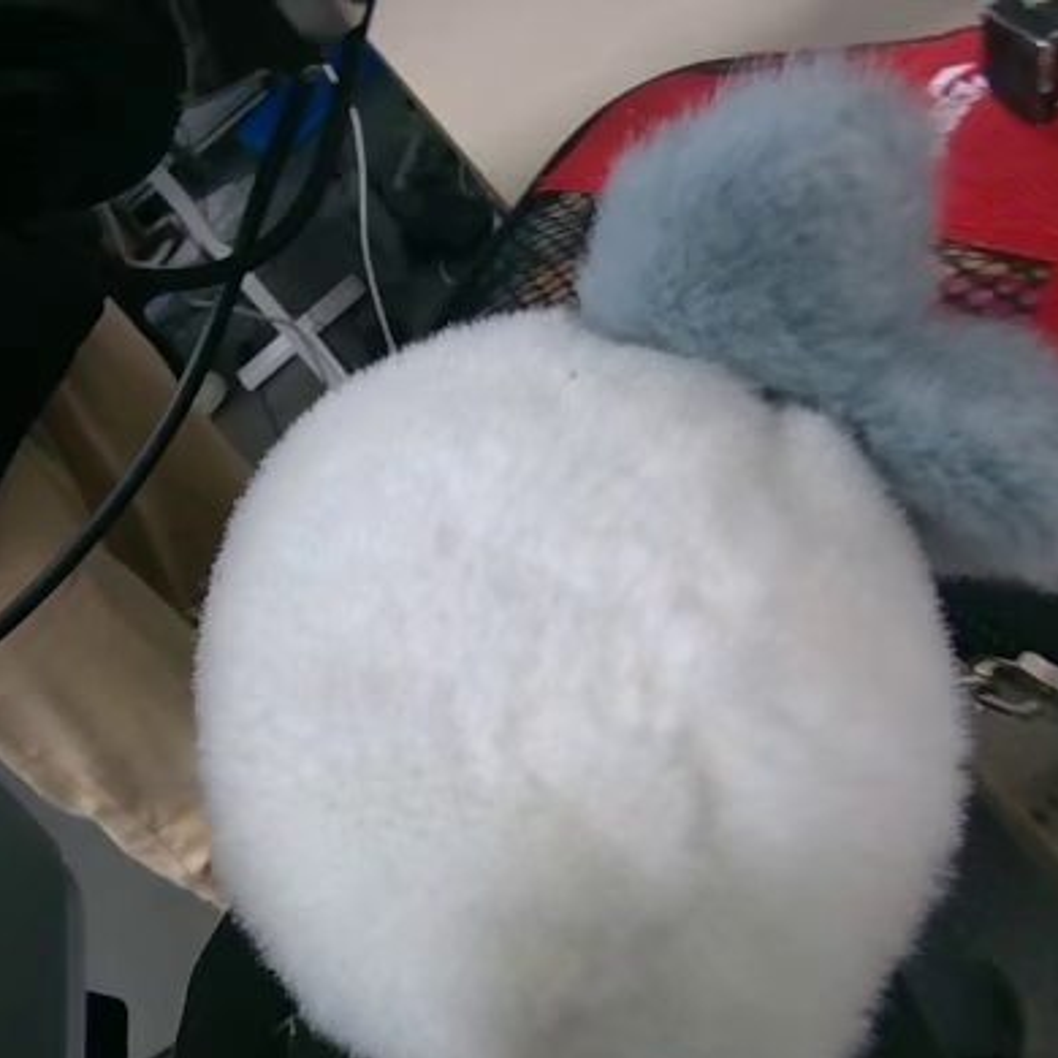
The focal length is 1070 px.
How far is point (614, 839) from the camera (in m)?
0.056
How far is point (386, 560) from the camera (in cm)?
6.1
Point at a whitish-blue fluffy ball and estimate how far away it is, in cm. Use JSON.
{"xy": [579, 760], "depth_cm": 5.6}
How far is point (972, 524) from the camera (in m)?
0.063
